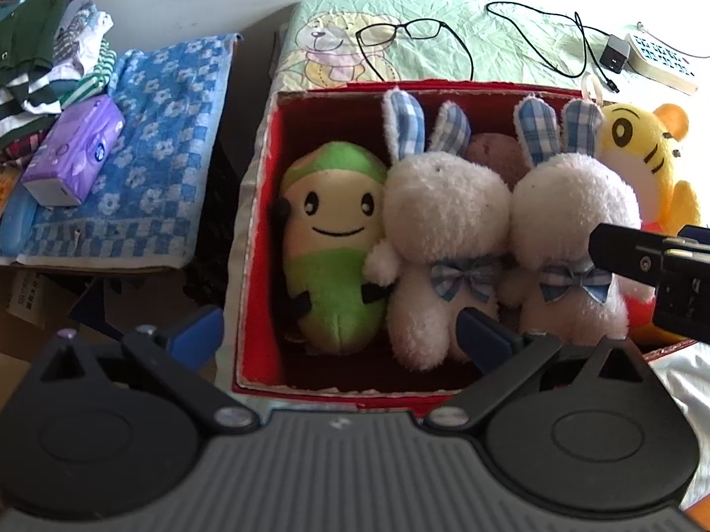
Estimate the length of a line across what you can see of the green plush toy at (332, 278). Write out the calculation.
Physical size ≈ 12.8 cm
Opposite edges: (332, 142), (333, 354)
Size in the image = √((333 − 332)² + (354 − 142)²) = 212 px
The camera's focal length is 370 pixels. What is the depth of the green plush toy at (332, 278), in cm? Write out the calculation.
Distance from the camera = focal length × physical size / size in the image = 370 × 12.8 / 212 = 22.3 cm
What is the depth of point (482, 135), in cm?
24.6
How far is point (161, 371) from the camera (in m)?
0.070
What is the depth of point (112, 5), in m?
0.516
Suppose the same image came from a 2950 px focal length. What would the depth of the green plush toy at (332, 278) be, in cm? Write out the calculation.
Distance from the camera = focal length × physical size / size in the image = 2950 × 12.8 / 212 = 178.1 cm
